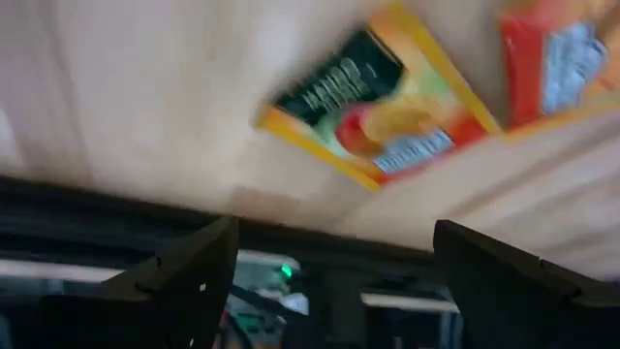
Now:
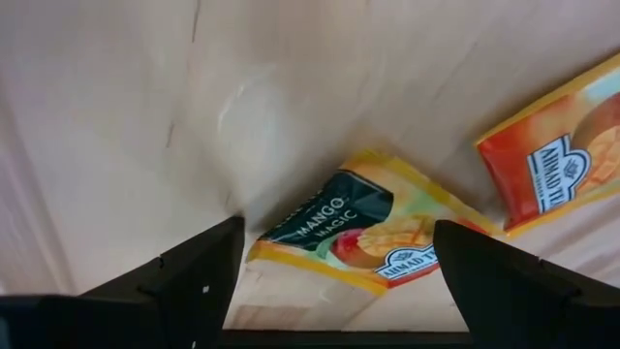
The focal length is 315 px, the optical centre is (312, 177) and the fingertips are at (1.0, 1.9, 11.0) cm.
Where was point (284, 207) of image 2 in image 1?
[297, 67]
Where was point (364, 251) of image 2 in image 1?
[365, 135]
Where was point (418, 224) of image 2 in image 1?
[423, 108]
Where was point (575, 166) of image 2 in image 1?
[589, 60]
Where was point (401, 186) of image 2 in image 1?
[415, 58]
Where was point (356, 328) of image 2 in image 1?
[344, 231]
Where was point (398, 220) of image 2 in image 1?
[405, 101]
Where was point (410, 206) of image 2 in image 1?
[419, 85]
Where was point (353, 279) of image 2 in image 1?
[348, 170]
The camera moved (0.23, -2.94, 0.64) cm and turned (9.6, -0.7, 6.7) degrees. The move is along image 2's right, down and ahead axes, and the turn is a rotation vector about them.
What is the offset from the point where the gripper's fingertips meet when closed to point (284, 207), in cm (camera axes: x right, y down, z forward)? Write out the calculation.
Same point in image 1: (297, 67)
Lens distortion: small
Without the rotation = (297, 67) rotated by (-9.6, 0.7, -6.7) degrees = (292, 126)
Shift in y = 126 - 207 = -81 px
Pixels from centre = 126 - 177 = -51 px
Depth = (focal length * move down - pixels from centre * move ahead) / shift = (315 * (-2.94) - (-51) * 0.64) / (-81) = (-926.1 - (-32.64)) / (-81) = -893.46 / (-81) = 11.0 cm
Right of the camera = (x - centre x) * depth / focal length = (284 - 312) * 11.0 / 315 = -1.0 cm
Down from the camera = (y - centre y) * depth / focal length = (207 - 177) * 11.0 / 315 = 1.0 cm
Offset = (right, down, depth) - fingertips = (-1.0, 1.0, 11.0) - (1.0, 1.9, 11.0) = (-2.0, -0.9, 0.0) cm
Between the fingers? yes
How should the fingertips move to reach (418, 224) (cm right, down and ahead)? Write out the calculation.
Same point in image 1: (423, 108)
Lens distortion: small
Without the rotation = (423, 108) rotated by (-9.6, 0.7, -6.7) degrees = (419, 149)
Shift in y = 149 - 224 = -75 px
Pixels from centre = 149 - 177 = -28 px
Depth = (focal length * move down - pixels from centre * move ahead) / shift = (315 * (-2.94) - (-28) * 0.64) / (-75) = (-926.1 - (-17.92)) / (-75) = -908.18 / (-75) = 12.1 cm
Right of the camera = (x - centre x) * depth / focal length = (418 - 312) * 12.1 / 315 = 4.1 cm
Down from the camera = (y - centre y) * depth / focal length = (224 - 177) * 12.1 / 315 = 1.8 cm
Offset = (right, down, depth) - fingertips = (4.1, 1.8, 12.1) - (1.0, 1.9, 11.0) = (3.1, -0.1, 1.1) cm
Between the fingers? maybe
